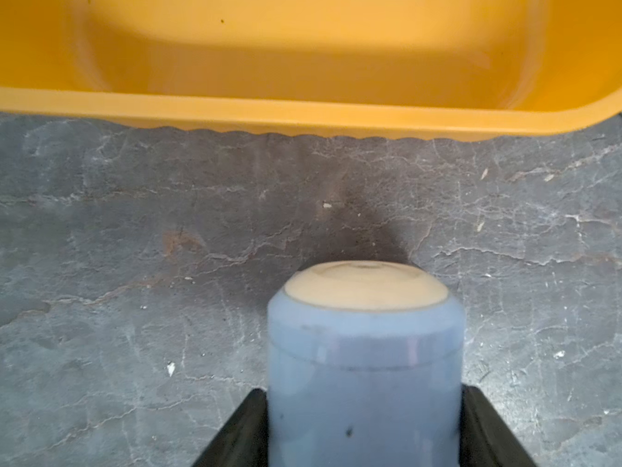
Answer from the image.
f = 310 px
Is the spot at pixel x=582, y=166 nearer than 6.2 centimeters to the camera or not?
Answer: no
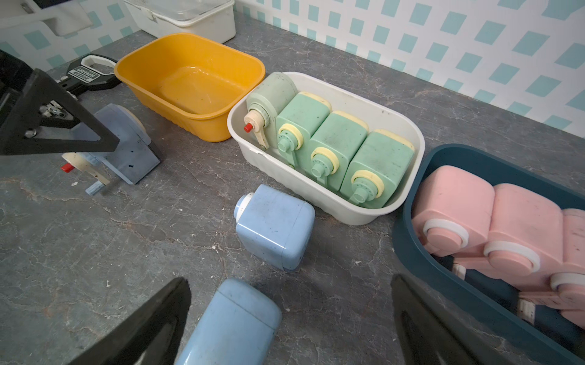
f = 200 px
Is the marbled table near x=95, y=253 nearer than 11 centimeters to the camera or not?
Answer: no
